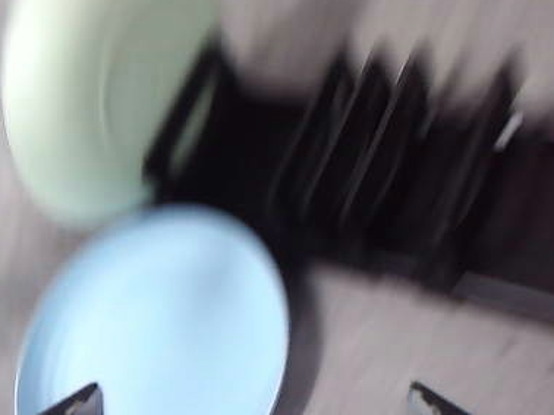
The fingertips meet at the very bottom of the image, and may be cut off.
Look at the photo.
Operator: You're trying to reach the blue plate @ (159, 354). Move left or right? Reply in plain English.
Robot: Horizontally, the blue plate @ (159, 354) is offset from the gripper to the left.
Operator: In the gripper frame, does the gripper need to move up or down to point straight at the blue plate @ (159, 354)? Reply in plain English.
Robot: In the gripper's frame, pointing straight at the blue plate @ (159, 354) requires the gripper to move down.
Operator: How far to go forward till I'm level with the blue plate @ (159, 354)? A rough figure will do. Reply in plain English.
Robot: The gripper's remaining advance to be level with the blue plate @ (159, 354) is 28 cm.
